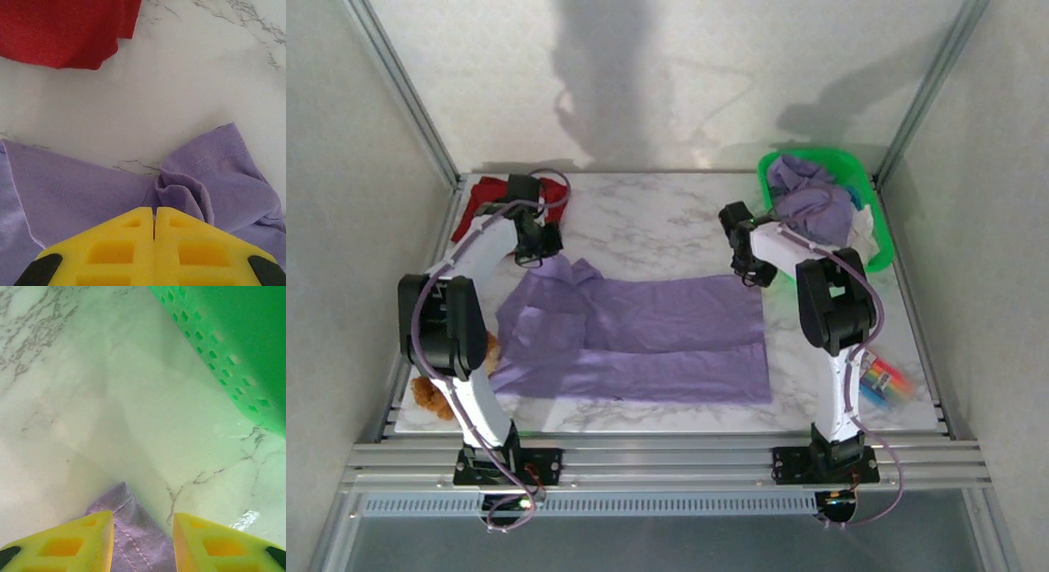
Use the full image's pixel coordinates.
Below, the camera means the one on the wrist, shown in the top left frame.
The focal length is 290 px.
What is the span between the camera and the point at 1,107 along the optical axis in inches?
6.58

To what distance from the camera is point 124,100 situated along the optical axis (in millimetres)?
175

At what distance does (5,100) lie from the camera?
16.7 cm

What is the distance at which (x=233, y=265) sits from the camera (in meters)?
0.06

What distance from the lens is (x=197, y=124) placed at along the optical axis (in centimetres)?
18.4

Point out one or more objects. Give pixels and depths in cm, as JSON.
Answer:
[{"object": "dark red t-shirt", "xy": [41, 2], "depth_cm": 12.5}, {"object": "lavender t-shirt", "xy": [63, 195], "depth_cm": 17.5}]

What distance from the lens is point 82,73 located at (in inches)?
6.69

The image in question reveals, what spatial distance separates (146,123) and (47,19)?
0.08 meters

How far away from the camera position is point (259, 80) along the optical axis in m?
0.18

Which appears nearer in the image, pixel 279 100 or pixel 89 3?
pixel 89 3

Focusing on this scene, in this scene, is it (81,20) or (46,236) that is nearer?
(81,20)

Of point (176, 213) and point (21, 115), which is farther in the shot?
point (21, 115)

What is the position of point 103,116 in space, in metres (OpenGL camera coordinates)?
(-0.024, 0.016, -0.175)

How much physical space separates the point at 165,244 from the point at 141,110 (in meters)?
0.12

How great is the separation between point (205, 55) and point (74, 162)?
10.3 centimetres

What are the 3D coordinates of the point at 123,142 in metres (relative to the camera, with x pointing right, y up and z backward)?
(-0.012, 0.000, -0.179)

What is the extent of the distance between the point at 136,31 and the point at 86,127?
6.5 cm

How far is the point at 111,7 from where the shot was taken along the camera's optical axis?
0.13 m
